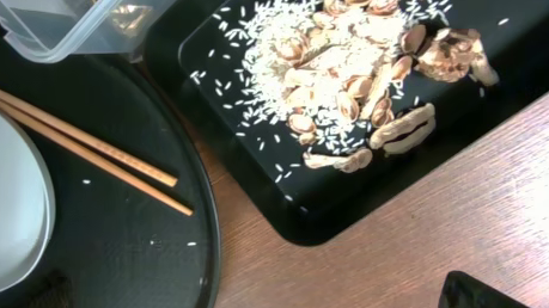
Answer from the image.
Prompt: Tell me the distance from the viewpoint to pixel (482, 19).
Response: 260 mm

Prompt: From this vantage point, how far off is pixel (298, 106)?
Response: 286 mm

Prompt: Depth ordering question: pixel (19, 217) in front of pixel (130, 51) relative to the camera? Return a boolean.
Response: False

